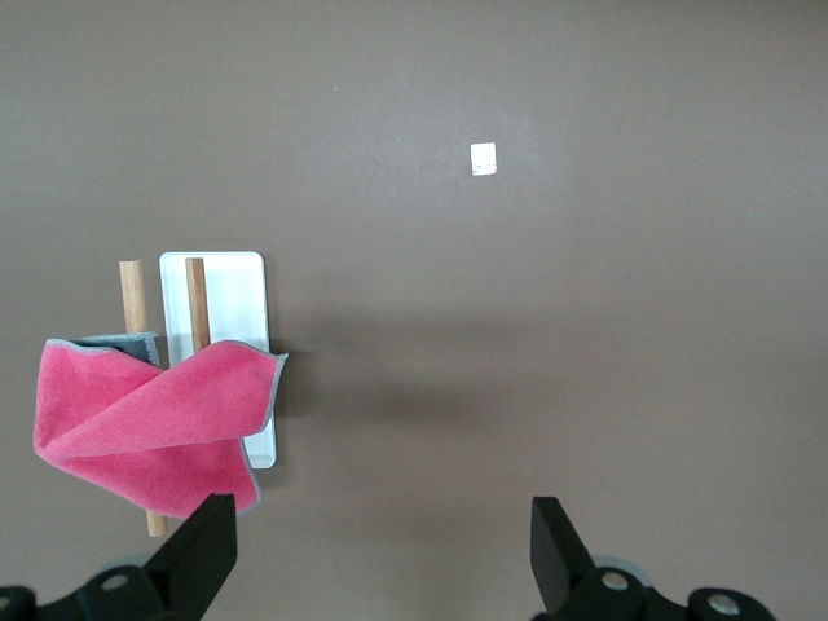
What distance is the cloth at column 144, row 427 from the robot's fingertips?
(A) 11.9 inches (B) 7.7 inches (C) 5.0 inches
A
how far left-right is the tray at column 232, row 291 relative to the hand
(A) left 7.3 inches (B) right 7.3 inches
A
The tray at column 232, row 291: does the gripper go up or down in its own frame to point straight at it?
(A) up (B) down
A
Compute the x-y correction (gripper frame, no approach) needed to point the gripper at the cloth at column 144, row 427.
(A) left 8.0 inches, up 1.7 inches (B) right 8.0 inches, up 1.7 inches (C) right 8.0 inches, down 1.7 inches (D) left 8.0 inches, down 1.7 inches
D
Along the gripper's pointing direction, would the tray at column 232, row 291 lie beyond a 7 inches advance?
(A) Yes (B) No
A
